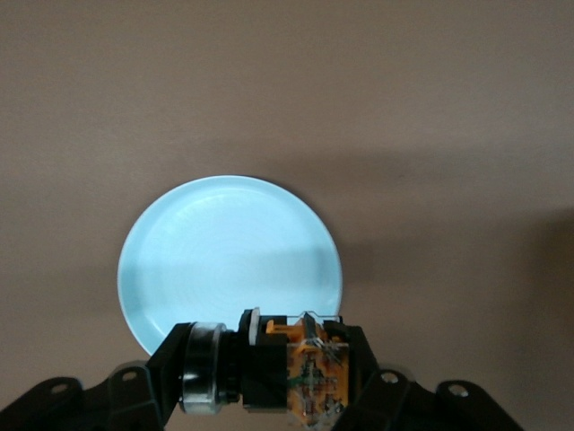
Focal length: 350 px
Prompt: What depth would a depth sensor at the camera report for point (545, 89), in meters?
Response: 0.302 m.

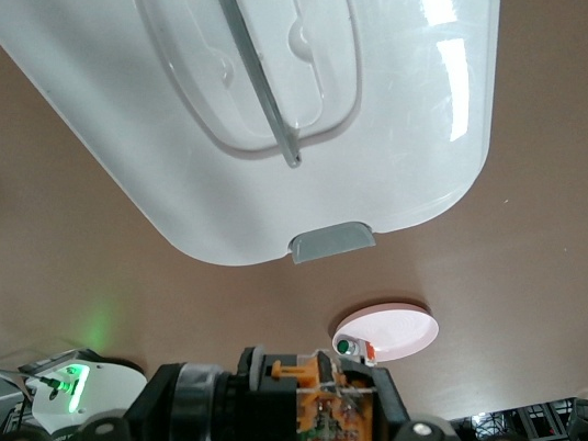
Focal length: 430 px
Prompt: What depth would a depth sensor at the camera report for point (195, 112), in meters?
Response: 0.239 m.

